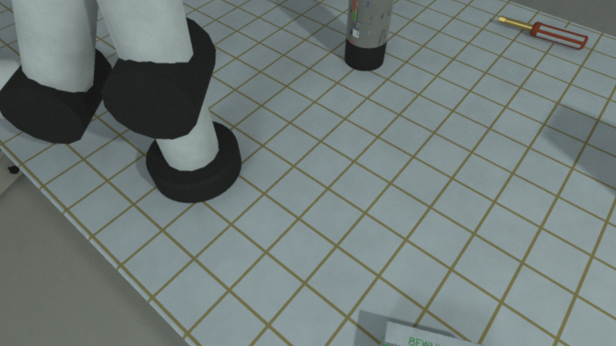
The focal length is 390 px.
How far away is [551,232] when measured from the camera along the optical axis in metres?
0.414

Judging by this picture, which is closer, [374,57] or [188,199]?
[188,199]

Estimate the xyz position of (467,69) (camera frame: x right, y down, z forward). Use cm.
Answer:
(23.7, -15.5, 58.0)

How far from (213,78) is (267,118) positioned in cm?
11.9

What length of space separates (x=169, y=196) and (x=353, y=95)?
28.0 cm

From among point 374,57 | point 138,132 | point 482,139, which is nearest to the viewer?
point 138,132

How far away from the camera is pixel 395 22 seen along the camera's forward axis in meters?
0.656

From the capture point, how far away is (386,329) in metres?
0.329

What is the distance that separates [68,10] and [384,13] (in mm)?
362

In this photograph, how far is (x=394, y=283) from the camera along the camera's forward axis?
381 millimetres

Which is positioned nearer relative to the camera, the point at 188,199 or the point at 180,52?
the point at 180,52

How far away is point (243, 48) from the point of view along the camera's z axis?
61.4 cm

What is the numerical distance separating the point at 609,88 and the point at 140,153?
0.645 m

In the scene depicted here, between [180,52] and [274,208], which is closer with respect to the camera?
[180,52]

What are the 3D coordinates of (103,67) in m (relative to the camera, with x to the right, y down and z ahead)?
(-0.225, -0.116, 0.428)

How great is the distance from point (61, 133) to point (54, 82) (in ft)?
0.211

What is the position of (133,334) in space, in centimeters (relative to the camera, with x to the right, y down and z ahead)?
(-44.6, 41.4, 100.0)

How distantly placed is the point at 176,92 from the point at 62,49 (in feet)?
0.363

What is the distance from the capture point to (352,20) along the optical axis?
20.79 inches

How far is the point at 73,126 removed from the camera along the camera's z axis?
398 millimetres

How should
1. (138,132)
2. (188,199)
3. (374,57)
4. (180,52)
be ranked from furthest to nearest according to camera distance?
1. (374,57)
2. (188,199)
3. (138,132)
4. (180,52)

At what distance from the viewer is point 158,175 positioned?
0.420 metres

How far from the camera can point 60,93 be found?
1.226ft
